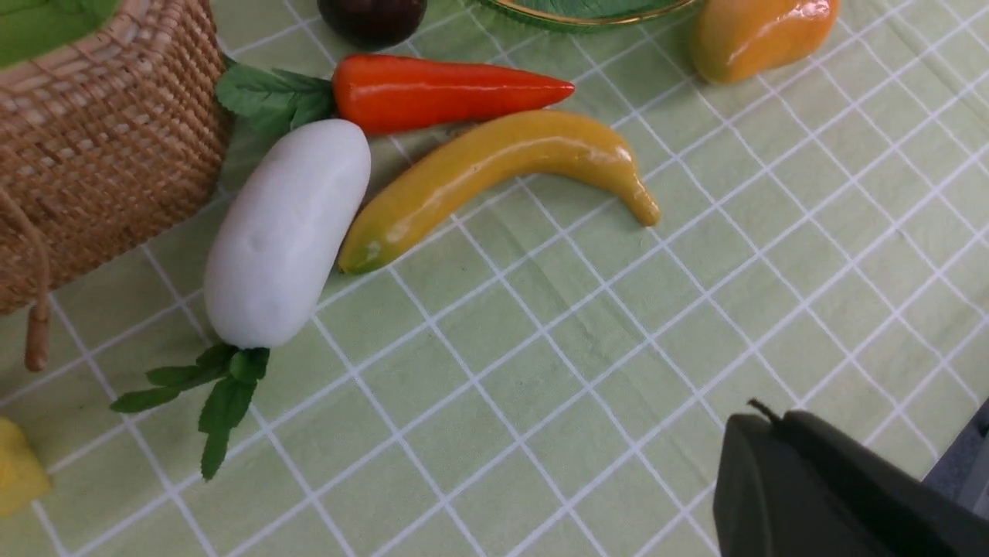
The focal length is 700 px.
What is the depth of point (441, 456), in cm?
34.9
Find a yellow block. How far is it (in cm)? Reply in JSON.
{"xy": [25, 484], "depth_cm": 29.0}
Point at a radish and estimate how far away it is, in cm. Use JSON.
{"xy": [293, 210], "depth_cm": 31.7}
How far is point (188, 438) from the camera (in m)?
0.327
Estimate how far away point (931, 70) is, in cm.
52.4
